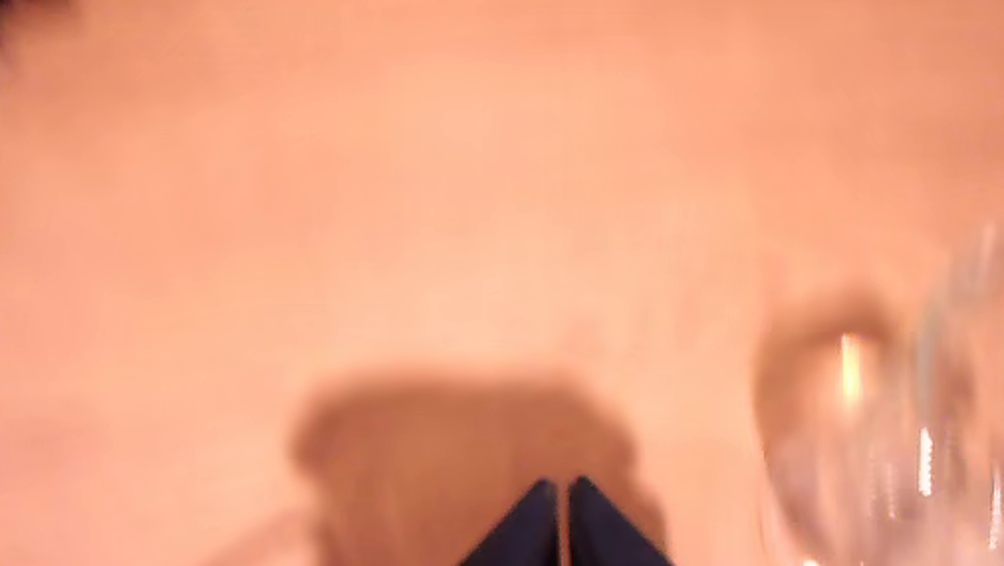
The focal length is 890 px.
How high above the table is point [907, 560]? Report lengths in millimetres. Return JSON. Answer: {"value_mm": 0}
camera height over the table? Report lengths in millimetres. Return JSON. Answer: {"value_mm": 254}
